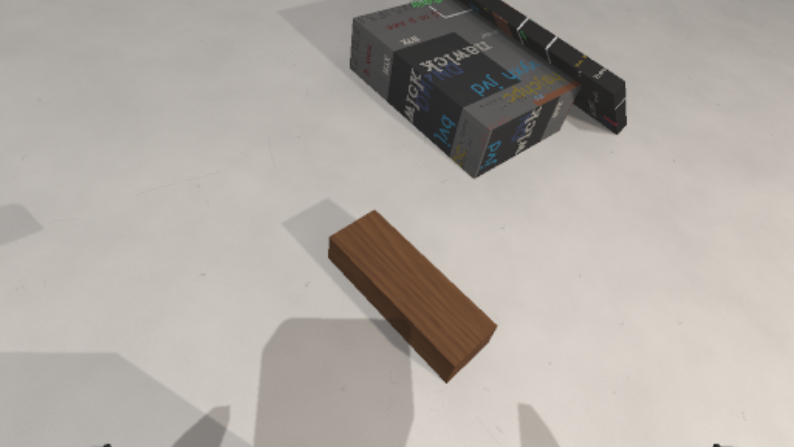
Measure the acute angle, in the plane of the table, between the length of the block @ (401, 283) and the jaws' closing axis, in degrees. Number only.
45
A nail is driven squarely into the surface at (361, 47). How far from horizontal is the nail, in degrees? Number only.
0
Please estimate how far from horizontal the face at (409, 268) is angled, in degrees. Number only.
0
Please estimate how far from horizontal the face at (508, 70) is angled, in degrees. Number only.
0
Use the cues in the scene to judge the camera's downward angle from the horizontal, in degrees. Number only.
51
